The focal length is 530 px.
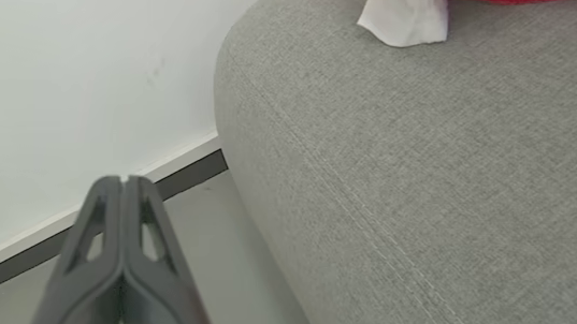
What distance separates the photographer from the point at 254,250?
71.0 centimetres

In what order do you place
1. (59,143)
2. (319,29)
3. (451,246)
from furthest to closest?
(59,143)
(319,29)
(451,246)

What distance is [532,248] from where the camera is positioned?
225mm

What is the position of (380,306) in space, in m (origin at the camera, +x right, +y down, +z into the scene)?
(0.040, 0.066, 0.261)

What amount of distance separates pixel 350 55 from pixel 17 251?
0.649 m

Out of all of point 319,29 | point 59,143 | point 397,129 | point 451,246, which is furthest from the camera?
point 59,143

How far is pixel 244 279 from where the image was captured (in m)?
0.686

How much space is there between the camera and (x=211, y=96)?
75.7 centimetres

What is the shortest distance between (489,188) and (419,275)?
0.150ft

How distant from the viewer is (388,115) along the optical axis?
297 millimetres

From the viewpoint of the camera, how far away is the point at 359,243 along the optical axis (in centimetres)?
27.6

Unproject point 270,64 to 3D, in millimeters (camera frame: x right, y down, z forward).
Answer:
(-14, -70, 386)

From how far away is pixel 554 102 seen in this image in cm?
25.6

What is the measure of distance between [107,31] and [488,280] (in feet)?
1.822

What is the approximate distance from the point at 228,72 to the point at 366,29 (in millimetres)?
130

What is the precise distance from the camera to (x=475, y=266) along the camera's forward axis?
9.20 inches

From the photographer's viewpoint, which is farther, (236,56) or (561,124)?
(236,56)

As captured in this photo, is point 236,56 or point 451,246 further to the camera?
point 236,56

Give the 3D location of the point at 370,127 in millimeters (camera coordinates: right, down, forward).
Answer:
(40, -18, 299)

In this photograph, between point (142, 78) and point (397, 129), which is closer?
point (397, 129)

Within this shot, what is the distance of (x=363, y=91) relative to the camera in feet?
1.037

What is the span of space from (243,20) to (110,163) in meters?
0.385

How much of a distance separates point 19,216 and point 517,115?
0.697 m
